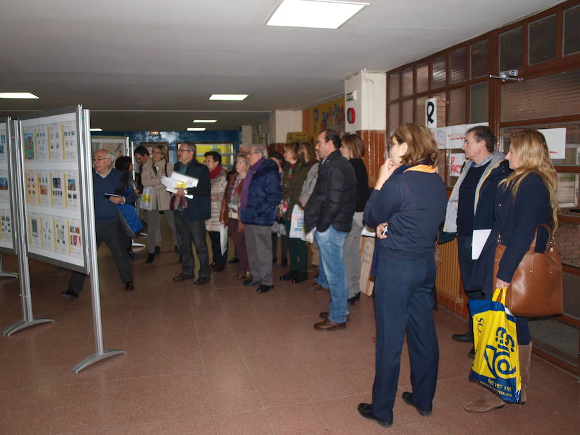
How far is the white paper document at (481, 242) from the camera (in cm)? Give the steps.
Edges: (486, 229), (472, 259)
Real size: about 22.4 cm
Apparent size = sqrt((486 - 472)^2 + (259 - 229)^2) = 33 px
Focal length: about 460 px
Distance = focal length * real size / apparent size = 460 * 22.4 / 33 = 312.2 cm
